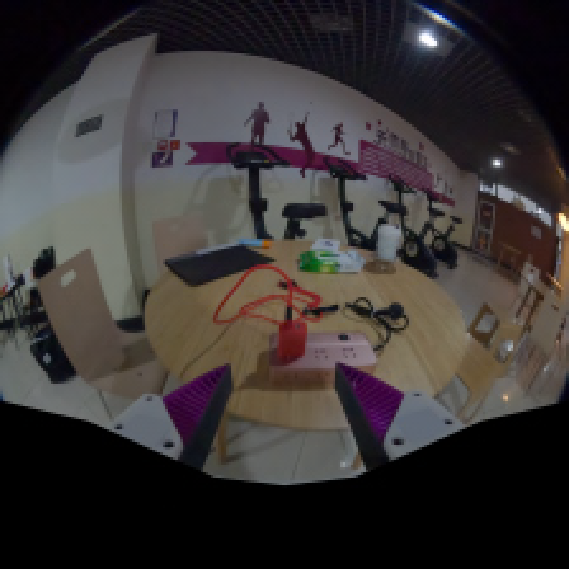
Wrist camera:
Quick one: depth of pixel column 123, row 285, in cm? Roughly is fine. 135
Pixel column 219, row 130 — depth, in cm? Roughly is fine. 166
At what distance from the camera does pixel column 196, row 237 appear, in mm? 1402
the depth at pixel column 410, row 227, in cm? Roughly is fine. 377
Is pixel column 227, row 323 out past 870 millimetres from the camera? No
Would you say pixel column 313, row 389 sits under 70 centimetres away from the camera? Yes
